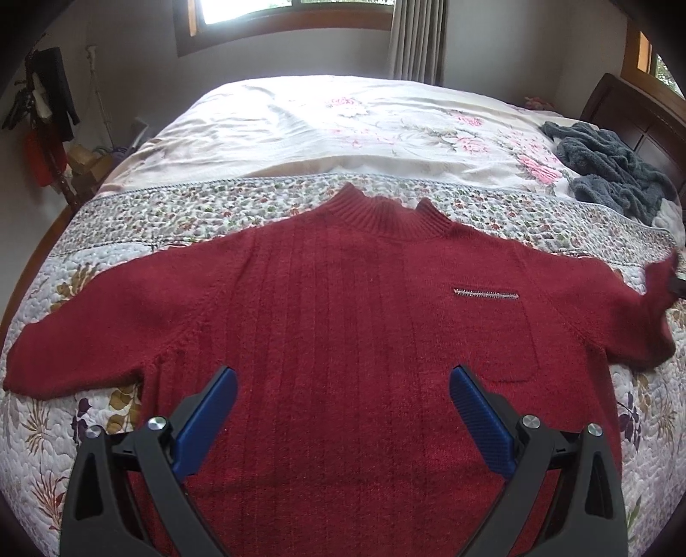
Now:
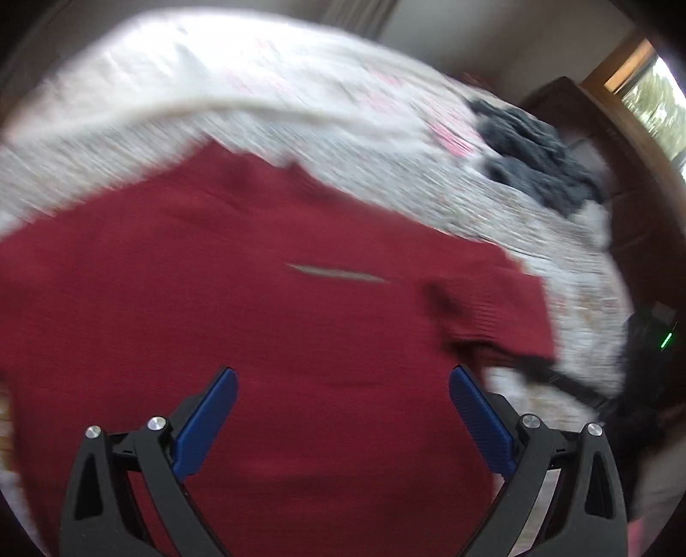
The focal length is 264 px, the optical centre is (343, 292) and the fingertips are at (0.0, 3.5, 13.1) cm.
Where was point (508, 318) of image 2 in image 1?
[615, 323]
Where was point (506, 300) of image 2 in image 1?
[611, 307]
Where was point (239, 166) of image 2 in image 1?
[381, 209]
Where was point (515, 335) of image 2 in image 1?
[623, 338]
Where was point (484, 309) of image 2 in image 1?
[596, 315]
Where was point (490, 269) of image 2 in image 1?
[596, 282]
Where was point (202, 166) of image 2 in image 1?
[349, 210]
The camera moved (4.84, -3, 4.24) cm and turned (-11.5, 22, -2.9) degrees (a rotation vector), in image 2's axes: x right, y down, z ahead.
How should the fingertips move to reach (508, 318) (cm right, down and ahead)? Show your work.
Same point in image 1: (615, 323)
Lens distortion: too large to triangulate
Estimated depth ≈ 27.6 cm
Right of the camera ≈ 20.1 cm
Down from the camera ≈ 3.2 cm
Offset = (right, down, depth) - fingertips = (20.1, 3.2, 27.6) - (0.0, 3.5, 13.1) = (20.1, -0.3, 14.5) cm
Would closing now pinch that exact spot? no
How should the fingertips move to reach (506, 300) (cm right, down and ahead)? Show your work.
Same point in image 1: (611, 307)
Lens distortion: too large to triangulate
Estimated depth ≈ 28.5 cm
Right of the camera ≈ 20.4 cm
Down from the camera ≈ 1.1 cm
Offset = (right, down, depth) - fingertips = (20.4, 1.1, 28.5) - (0.0, 3.5, 13.1) = (20.4, -2.4, 15.4) cm
Would closing now pinch that exact spot? no
